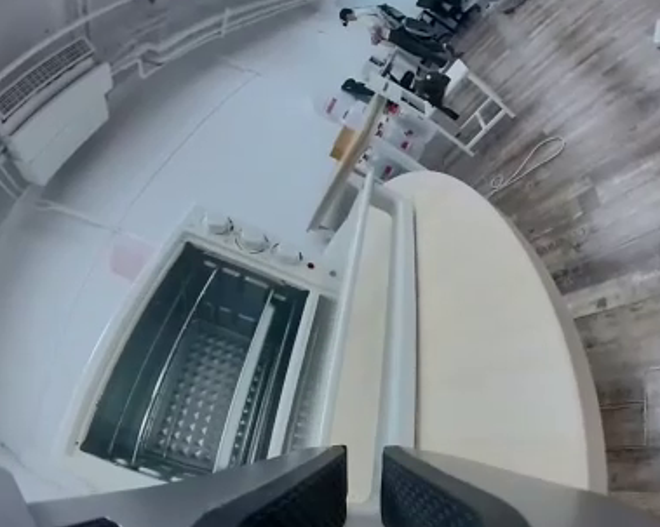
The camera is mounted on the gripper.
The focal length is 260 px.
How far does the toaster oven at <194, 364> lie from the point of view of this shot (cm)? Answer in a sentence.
In this image, the depth of the toaster oven at <194, 364> is roughly 50.5 centimetres.

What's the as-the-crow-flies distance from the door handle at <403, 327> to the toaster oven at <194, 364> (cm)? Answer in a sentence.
The actual distance between the door handle at <403, 327> and the toaster oven at <194, 364> is close to 51.0 centimetres.

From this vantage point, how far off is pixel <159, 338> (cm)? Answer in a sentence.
Along the camera's viewing axis, pixel <159, 338> is 35.6 centimetres out.

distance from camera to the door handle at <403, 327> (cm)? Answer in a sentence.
The z-distance from the camera to the door handle at <403, 327> is 15.8 centimetres.

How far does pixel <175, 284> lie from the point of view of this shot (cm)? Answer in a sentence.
Pixel <175, 284> sits 38.8 centimetres from the camera.

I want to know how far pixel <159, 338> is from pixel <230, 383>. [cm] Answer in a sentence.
distance from pixel <159, 338> to pixel <230, 383> is roughly 21.4 centimetres

